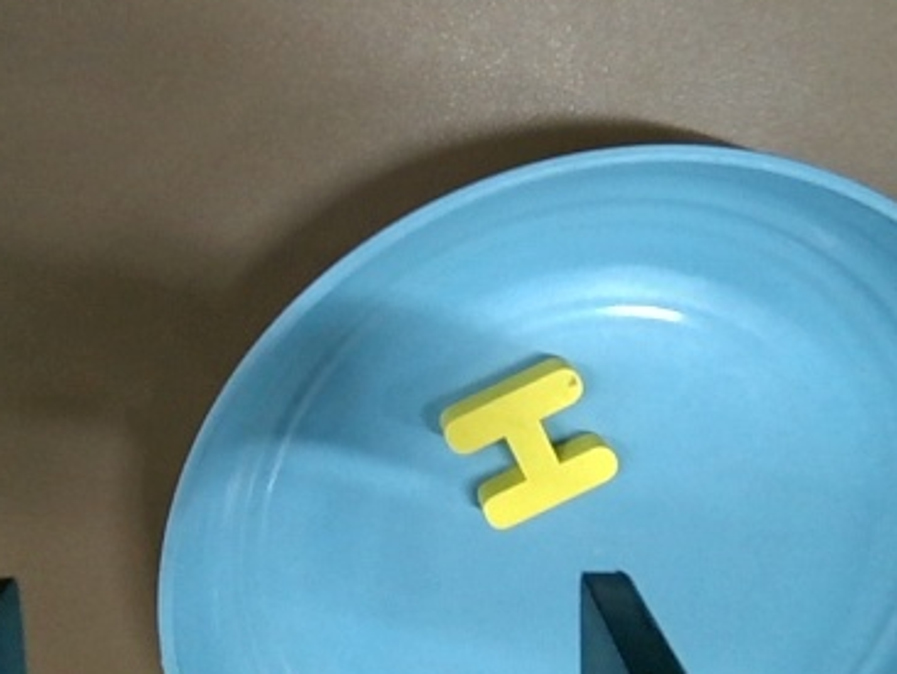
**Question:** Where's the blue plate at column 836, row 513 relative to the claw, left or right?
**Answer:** Right, I think.

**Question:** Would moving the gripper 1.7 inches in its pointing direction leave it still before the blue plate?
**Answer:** yes

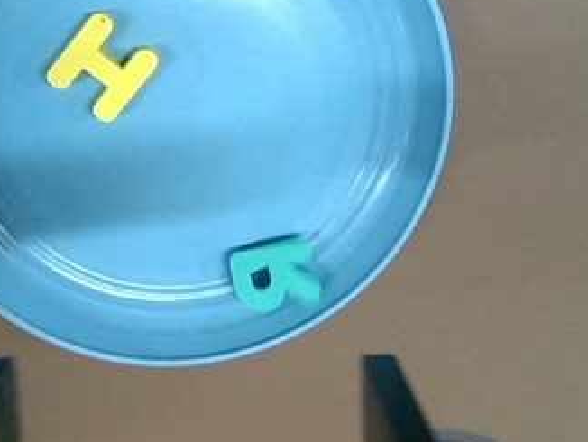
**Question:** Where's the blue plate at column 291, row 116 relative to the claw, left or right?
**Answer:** Right, I think.

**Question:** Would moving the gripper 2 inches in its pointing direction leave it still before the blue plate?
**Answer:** yes

